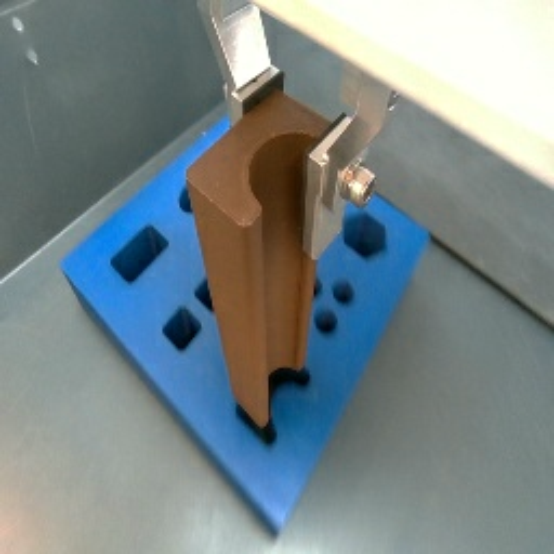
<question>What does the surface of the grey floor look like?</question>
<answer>It is smooth and plain, with a soft sheen where the light falls on it.</answer>
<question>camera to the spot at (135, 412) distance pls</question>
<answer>0.272 m</answer>
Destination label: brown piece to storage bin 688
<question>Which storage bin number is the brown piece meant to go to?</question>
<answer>The brown piece is meant to go to storage bin 688.</answer>
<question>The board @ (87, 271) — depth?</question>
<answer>0.270 m</answer>
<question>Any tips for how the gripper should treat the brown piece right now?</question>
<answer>Hold it steady and upright, without forcing it</answer>
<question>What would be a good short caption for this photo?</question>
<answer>Gripper inserting a part into a pegboard</answer>
